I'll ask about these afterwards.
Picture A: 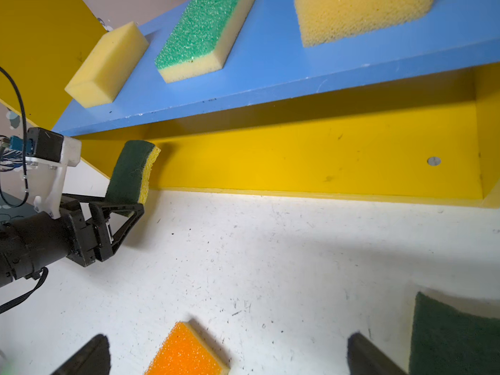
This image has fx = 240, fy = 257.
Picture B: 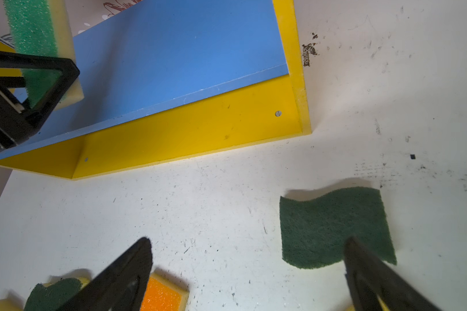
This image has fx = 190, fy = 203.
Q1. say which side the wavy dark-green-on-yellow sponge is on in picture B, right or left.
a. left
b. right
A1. b. right

